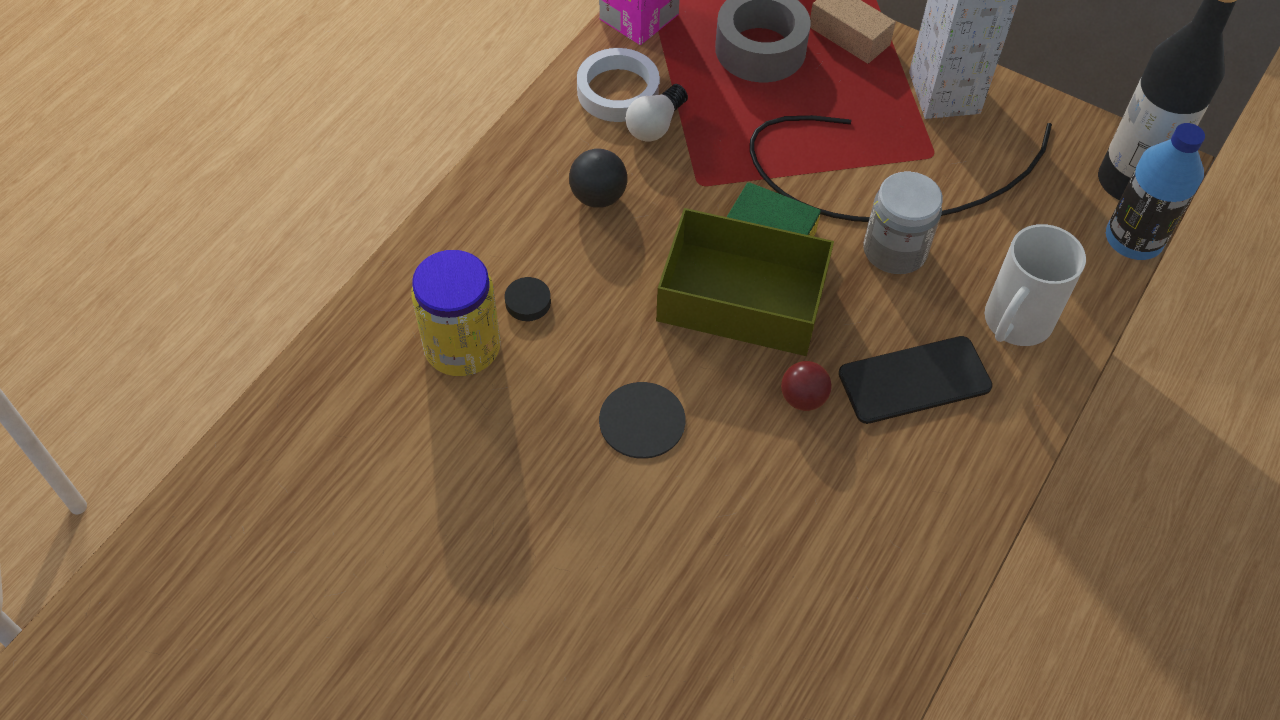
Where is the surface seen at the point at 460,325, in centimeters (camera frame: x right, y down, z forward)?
(-17.8, -3.4, 130.6)

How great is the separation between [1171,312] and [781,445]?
139.0 cm

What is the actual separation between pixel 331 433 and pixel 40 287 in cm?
136.2

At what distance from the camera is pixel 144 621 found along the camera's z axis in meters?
1.240

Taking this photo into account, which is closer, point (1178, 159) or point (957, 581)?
point (957, 581)

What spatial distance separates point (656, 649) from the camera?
1232 mm

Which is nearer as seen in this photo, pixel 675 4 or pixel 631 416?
pixel 631 416

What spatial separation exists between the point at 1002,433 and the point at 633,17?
682 millimetres

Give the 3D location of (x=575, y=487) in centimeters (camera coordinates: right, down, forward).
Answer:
(-6.5, 12.8, 132.2)

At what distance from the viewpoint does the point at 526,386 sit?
1.385m

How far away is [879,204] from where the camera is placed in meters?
1.409

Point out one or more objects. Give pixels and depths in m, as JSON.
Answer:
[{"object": "coaster", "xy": [642, 420], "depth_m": 1.360}, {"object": "ball", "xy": [806, 385], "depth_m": 1.334}]

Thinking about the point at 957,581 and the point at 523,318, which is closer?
the point at 957,581

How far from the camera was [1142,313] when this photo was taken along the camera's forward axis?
2.442 meters

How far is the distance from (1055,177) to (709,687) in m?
0.748

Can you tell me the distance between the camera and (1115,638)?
2100 mm

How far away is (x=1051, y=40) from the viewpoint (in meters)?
1.942

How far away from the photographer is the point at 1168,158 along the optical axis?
4.516ft
